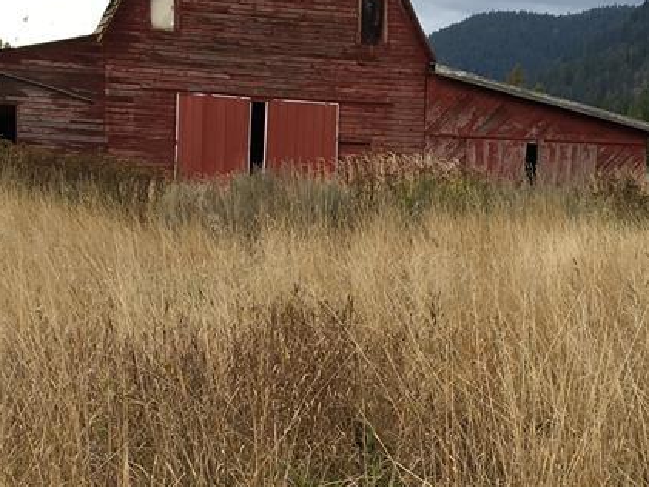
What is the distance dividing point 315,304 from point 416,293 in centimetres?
50

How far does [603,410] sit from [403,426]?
743 mm

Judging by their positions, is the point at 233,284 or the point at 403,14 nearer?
the point at 233,284

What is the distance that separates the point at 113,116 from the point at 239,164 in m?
3.02

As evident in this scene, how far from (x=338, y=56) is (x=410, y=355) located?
20.5m

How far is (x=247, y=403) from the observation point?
3.54 meters

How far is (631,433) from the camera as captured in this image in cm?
328

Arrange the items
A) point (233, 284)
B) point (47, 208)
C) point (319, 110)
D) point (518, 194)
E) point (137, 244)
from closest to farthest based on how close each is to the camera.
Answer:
point (233, 284) < point (137, 244) < point (47, 208) < point (518, 194) < point (319, 110)

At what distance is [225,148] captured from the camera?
23462 mm

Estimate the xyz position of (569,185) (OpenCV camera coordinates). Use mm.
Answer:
(3285, -778, 13657)

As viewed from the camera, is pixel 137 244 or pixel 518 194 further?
pixel 518 194

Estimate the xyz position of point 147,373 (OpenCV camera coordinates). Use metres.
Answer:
(-0.65, 0.47, 3.78)

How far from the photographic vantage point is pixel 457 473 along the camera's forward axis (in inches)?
119

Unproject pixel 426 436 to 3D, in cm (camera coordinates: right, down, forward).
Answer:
(35, 66, 354)

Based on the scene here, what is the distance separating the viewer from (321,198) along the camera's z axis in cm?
1101

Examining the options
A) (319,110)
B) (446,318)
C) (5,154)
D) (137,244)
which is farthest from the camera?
(319,110)

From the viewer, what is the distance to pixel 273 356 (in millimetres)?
3884

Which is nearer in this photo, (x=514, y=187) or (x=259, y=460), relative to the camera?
(x=259, y=460)

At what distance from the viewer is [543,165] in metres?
25.2

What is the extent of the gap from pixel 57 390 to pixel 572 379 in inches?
69.0

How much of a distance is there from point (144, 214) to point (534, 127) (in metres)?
16.3

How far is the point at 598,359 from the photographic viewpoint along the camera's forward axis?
11.9ft

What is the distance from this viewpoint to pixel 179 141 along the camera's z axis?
23.1 metres
